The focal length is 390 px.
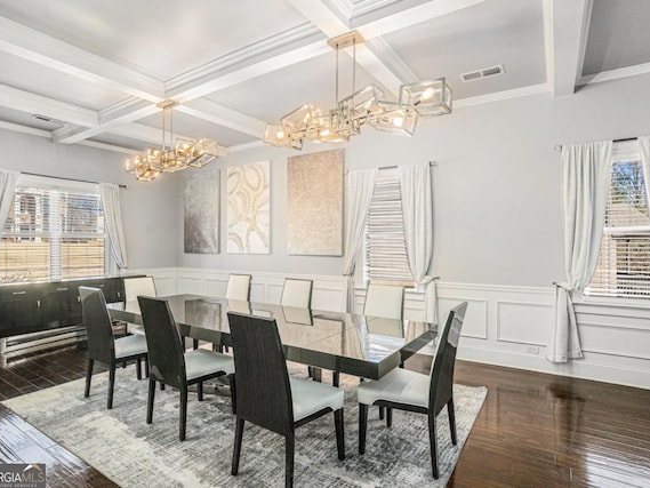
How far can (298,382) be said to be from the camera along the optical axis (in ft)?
8.36

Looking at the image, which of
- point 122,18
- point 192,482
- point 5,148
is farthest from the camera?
point 5,148

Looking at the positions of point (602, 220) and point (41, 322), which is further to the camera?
point (41, 322)

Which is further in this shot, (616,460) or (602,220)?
(602,220)

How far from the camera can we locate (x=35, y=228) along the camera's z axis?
5.50 m

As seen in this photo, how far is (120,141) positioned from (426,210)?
4.68 meters

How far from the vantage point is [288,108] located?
4.73m

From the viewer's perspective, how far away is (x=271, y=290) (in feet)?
19.6

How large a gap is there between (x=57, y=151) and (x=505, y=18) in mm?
5872

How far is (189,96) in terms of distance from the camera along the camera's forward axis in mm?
3894

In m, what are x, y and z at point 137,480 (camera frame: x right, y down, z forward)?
(-1.05, 1.33, 2.24)

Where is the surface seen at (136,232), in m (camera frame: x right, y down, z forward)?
(-3.15, -0.19, 6.64)

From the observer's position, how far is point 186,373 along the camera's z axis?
109 inches

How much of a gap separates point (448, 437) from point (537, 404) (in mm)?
1077

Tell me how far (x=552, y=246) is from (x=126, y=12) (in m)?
4.21

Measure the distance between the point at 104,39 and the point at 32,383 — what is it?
10.5ft

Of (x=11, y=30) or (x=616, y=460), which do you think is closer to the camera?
(x=616, y=460)

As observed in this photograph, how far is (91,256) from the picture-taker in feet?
20.0

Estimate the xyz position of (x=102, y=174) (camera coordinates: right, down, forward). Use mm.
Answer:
(-3445, -1080, 6174)

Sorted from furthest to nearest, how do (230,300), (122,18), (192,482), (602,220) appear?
(230,300) → (602,220) → (122,18) → (192,482)

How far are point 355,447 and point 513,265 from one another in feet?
8.68

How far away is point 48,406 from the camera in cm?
327

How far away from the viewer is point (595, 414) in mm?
3010
